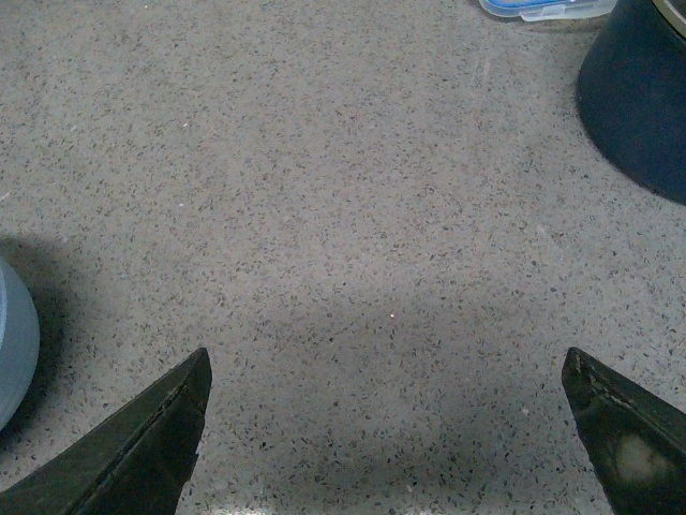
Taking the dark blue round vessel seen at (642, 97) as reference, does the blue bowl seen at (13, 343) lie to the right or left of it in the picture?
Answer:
Left
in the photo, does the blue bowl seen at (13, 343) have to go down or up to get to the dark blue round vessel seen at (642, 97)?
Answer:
Up
